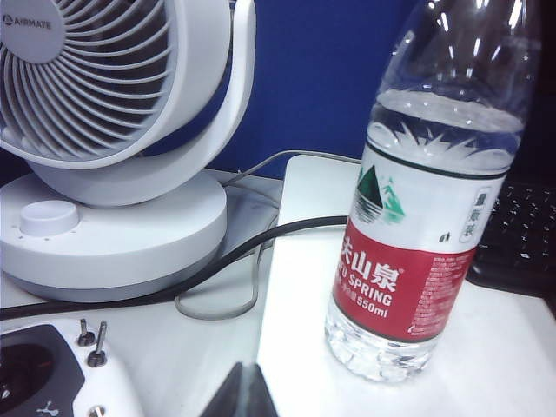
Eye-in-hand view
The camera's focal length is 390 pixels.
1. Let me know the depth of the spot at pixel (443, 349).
24.5 cm
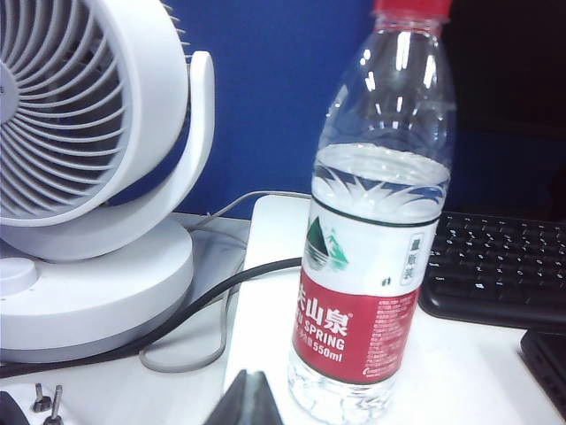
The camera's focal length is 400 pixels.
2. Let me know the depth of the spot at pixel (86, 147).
26.3 cm
